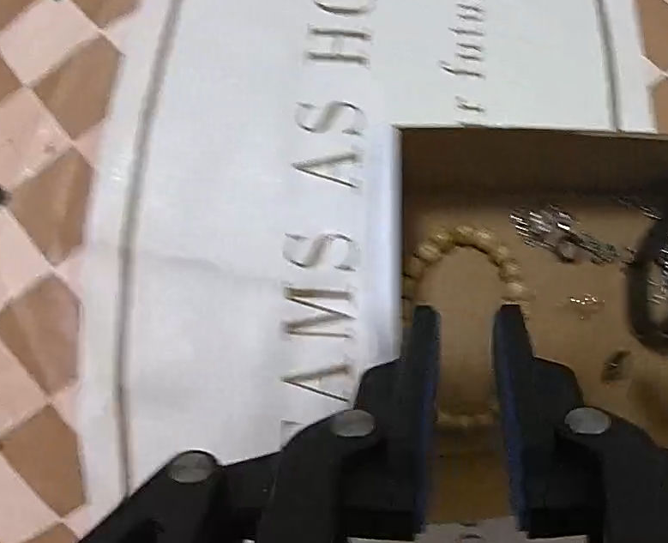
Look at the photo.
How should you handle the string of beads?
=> Grip it gently and avoid pulling hard
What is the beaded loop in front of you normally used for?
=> Wearing as jewellery
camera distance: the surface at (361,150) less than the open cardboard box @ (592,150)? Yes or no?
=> no
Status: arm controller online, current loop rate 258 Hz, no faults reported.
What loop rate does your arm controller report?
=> My arm controller reports a loop rate of 258 Hz.
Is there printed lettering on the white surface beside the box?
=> Yes, there is printed lettering on the white surface.
